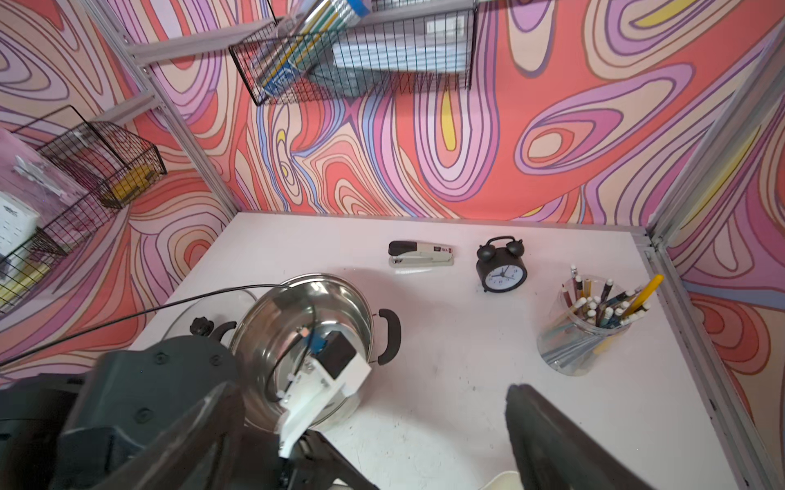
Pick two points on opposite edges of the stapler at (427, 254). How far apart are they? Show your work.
Real size ≈ 14.5 cm
Opposite edges: (389, 254), (452, 254)
Apparent size = 452 - 389 = 63 px
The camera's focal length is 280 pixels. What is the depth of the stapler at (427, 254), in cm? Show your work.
Distance from the camera = focal length * real size / apparent size = 280 * 14.5 / 63 = 64.4 cm
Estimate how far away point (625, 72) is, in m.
0.473
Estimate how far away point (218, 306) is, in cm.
69.8
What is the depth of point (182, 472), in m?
0.068
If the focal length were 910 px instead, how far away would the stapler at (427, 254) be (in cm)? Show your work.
Distance from the camera = focal length * real size / apparent size = 910 * 14.5 / 63 = 209.4 cm
